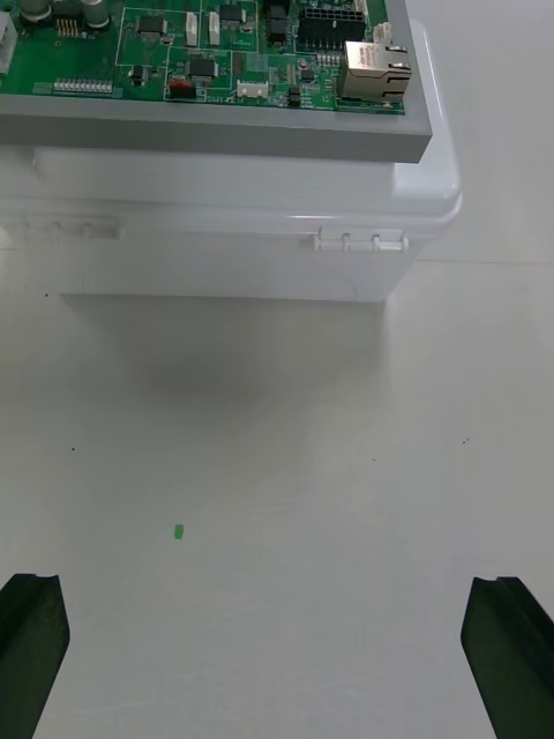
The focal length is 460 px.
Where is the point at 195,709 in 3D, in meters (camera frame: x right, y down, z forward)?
(-0.040, 0.179, 0.236)

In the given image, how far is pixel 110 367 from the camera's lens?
29.9cm

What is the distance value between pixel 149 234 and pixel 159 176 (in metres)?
0.041

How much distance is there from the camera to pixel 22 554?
10.00 inches

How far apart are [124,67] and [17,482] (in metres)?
0.226

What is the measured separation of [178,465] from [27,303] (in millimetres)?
154

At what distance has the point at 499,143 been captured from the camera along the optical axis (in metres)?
0.407

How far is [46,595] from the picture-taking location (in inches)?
3.27

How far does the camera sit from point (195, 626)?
25.0 cm

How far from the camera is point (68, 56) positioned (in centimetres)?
17.9

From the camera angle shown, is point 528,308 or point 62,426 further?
point 528,308

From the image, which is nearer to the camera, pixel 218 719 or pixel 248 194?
pixel 248 194

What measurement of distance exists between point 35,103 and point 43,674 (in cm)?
18.4

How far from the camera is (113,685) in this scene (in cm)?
23.7

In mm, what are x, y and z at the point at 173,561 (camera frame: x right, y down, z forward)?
(-56, 110, 261)

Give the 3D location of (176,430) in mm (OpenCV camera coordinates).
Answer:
(-60, 38, 288)

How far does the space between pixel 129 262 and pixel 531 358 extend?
284 mm

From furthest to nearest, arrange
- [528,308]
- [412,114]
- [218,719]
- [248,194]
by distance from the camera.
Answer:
[528,308], [218,719], [248,194], [412,114]

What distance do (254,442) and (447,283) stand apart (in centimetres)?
19.1

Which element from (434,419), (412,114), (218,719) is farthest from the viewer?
(434,419)

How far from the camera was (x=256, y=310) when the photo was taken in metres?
0.324

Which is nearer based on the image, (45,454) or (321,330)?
(45,454)

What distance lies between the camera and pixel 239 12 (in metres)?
0.195
